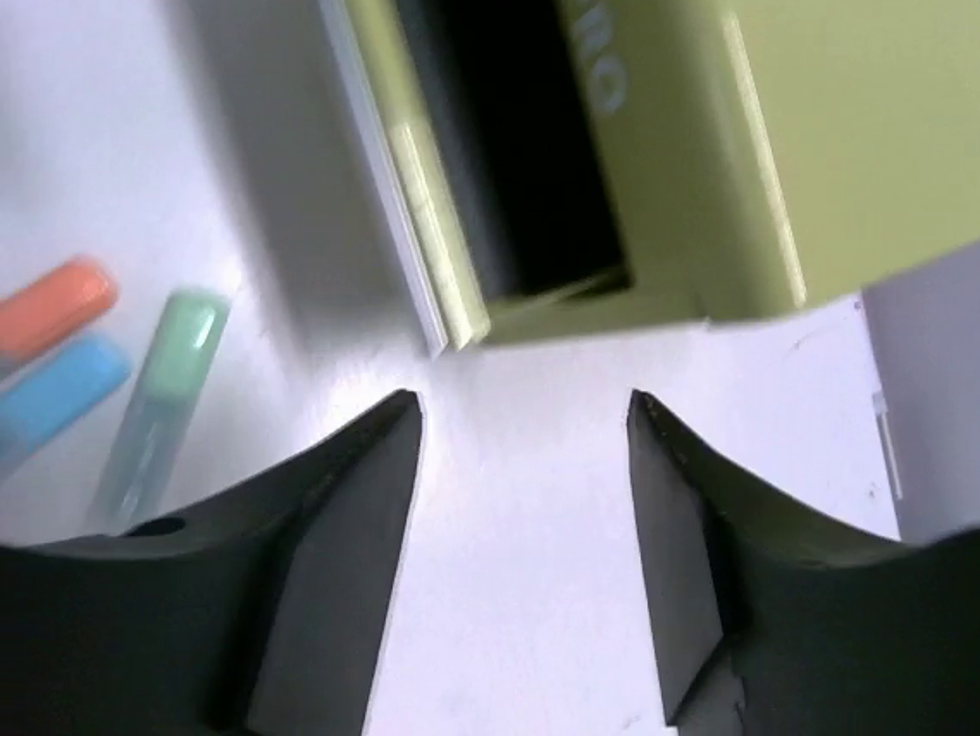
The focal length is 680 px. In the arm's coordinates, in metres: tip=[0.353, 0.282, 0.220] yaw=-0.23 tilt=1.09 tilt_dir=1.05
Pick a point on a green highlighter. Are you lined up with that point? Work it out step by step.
Green highlighter: at (193, 321)
Going straight down, the gripper lands at: (335, 410)
Error right in the picture ≈ -0.063 m
Error up in the picture ≈ 0.039 m
Picture right, in the arm's axes = (cos(yaw), sin(yaw)) = (cos(-0.23), sin(-0.23)) = (0.974, -0.228)
Picture up, in the arm's axes = (-sin(yaw), cos(yaw)) = (0.228, 0.974)
Move = error right * picture right + error up * picture up = -0.063 * (0.974, -0.228) + 0.039 * (0.228, 0.974) = (-0.052, 0.052) m
Target = tip + move = (0.353, 0.282) + (-0.052, 0.052) = (0.301, 0.334) m
Distance to move = sqrt((-0.052)^2 + 0.052^2) = 0.074 m
Lined up (within 0.02 m)? 0.074 >= 0.02, so no
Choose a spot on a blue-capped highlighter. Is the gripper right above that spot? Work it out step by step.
Blue-capped highlighter: at (86, 369)
Going straight down, the gripper lands at: (335, 410)
Error right in the picture ≈ -0.100 m
Error up in the picture ≈ 0.015 m
Picture right, in the arm's axes = (cos(yaw), sin(yaw)) = (cos(-0.23), sin(-0.23)) = (0.974, -0.228)
Picture up, in the arm's axes = (-sin(yaw), cos(yaw)) = (0.228, 0.974)
Move = error right * picture right + error up * picture up = -0.100 * (0.974, -0.228) + 0.015 * (0.228, 0.974) = (-0.094, 0.037) m
Target = tip + move = (0.353, 0.282) + (-0.094, 0.037) = (0.259, 0.319) m
Distance to move = sqrt((-0.094)^2 + 0.037^2) = 0.101 m
Lined up (within 0.02 m)? 0.101 >= 0.02, so no
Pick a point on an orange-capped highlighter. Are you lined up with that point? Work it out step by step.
Orange-capped highlighter: at (59, 304)
Going straight down, the gripper lands at: (335, 410)
Error right in the picture ≈ -0.111 m
Error up in the picture ≈ 0.040 m
Picture right, in the arm's axes = (cos(yaw), sin(yaw)) = (cos(-0.23), sin(-0.23)) = (0.974, -0.228)
Picture up, in the arm's axes = (-sin(yaw), cos(yaw)) = (0.228, 0.974)
Move = error right * picture right + error up * picture up = -0.111 * (0.974, -0.228) + 0.040 * (0.228, 0.974) = (-0.099, 0.064) m
Target = tip + move = (0.353, 0.282) + (-0.099, 0.064) = (0.254, 0.346) m
Distance to move = sqrt((-0.099)^2 + 0.064^2) = 0.118 m
Lined up (within 0.02 m)? 0.118 >= 0.02, so no
